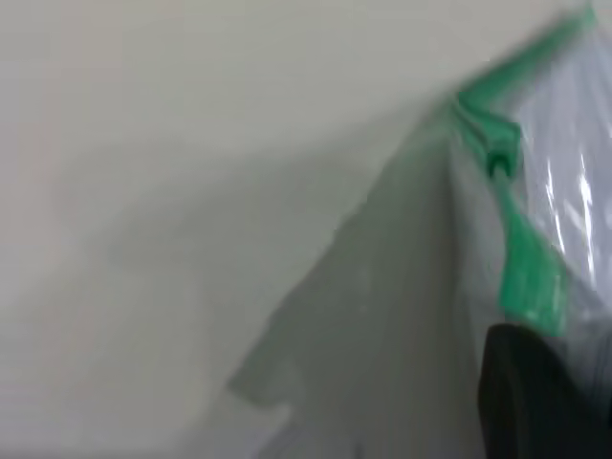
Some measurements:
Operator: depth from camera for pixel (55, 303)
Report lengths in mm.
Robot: ~127 mm
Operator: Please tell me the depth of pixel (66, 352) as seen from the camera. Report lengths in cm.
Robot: ~12.6 cm
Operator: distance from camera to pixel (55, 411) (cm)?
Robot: ~12.1 cm
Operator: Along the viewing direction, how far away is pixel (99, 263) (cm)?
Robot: ~13.4 cm
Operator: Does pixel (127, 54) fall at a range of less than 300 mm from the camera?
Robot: yes
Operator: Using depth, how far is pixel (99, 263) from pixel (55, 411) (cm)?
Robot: ~3.3 cm
